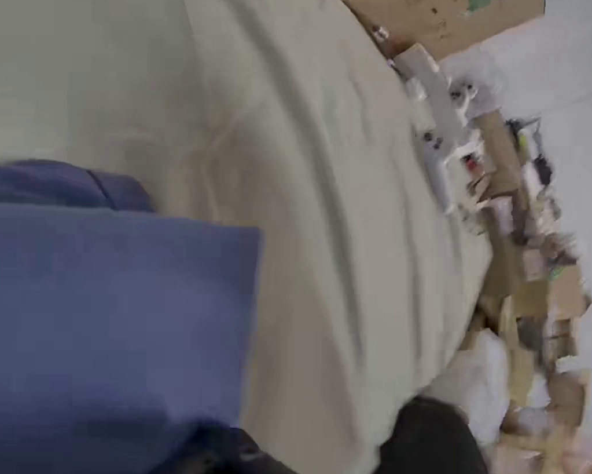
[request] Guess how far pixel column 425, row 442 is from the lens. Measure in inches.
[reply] 8.5 in.
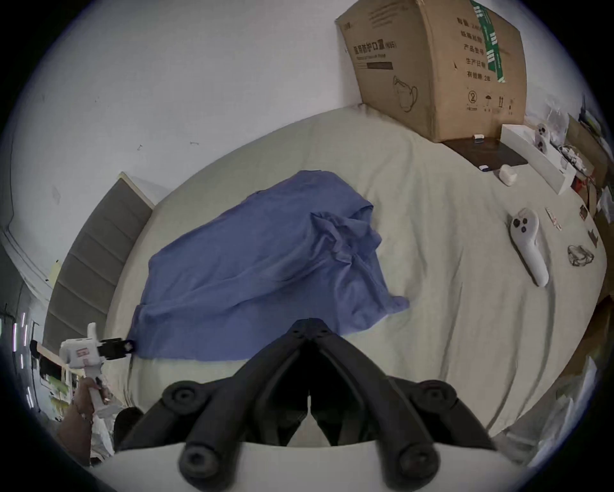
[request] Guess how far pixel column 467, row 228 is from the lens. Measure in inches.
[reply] 8.4 in.
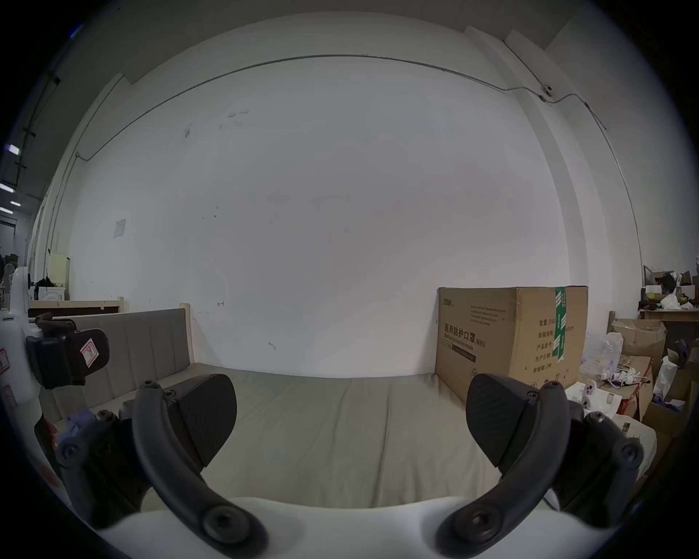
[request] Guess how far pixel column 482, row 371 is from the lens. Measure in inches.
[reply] 24.4 in.
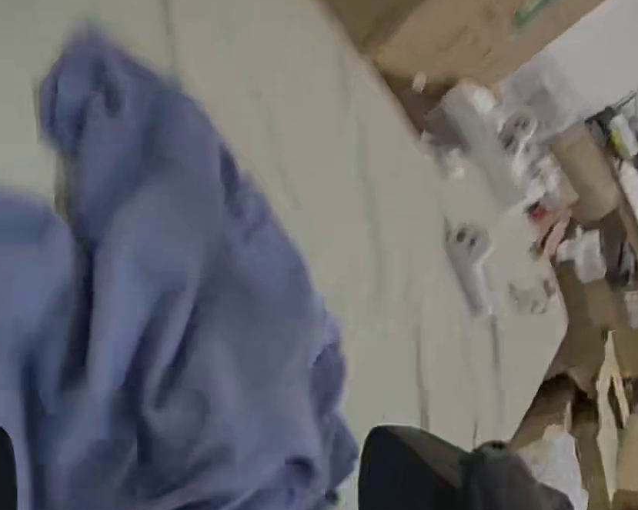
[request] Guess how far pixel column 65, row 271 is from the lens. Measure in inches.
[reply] 8.1 in.
